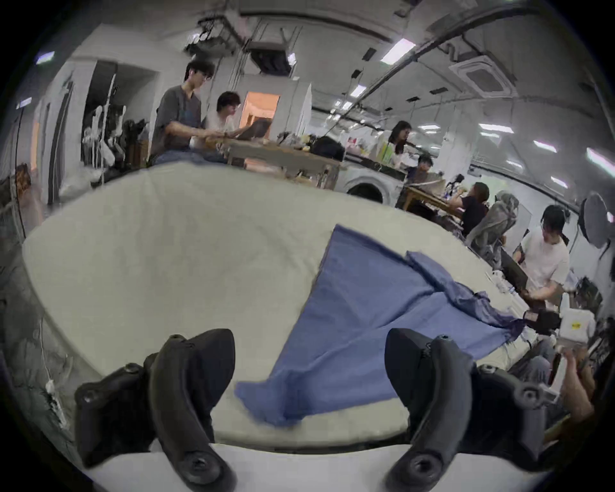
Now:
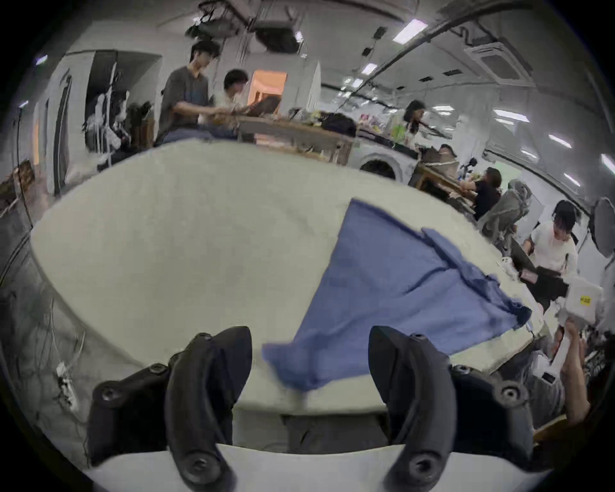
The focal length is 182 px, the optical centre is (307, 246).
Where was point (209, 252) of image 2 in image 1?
[190, 282]
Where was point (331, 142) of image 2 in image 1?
[319, 166]
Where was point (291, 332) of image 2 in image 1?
[266, 369]
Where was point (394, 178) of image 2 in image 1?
[381, 200]
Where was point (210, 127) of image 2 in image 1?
[201, 150]
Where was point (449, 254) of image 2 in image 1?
[435, 277]
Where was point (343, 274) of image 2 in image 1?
[324, 305]
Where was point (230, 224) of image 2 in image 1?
[212, 253]
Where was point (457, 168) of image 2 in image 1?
[444, 186]
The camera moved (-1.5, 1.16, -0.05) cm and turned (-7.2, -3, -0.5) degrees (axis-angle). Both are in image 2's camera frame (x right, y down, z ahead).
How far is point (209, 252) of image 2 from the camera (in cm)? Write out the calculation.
In image 1: (190, 282)
Lens distortion: too large to triangulate
Depth by eye ≈ 23.0 cm
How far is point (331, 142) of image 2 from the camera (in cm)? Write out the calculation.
In image 1: (319, 166)
Lens distortion: too large to triangulate
Depth by eye ≈ 120.3 cm
